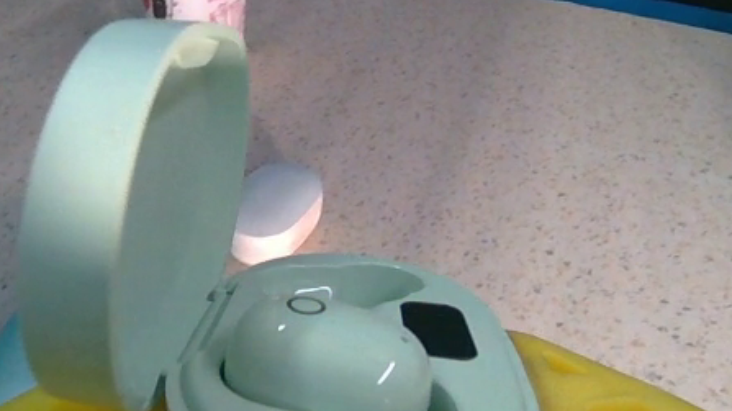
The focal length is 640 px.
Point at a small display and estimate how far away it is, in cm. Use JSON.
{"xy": [439, 325], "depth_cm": 7.7}
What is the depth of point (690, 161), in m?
0.401
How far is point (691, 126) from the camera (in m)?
0.433
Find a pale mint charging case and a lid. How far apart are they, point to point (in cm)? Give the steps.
Pale mint charging case: pixel (87, 241), depth ≈ 4.8 cm
Lid: pixel (159, 74), depth ≈ 5.5 cm
Difference in the image plane ≈ 1.4 cm
Depth difference = 5.5 − 4.8 = 0.7 cm
Total distance = √(difference in the image plane² + depth difference²) = √(1.4² + 0.7²) = 1.6 cm
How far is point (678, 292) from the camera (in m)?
0.312
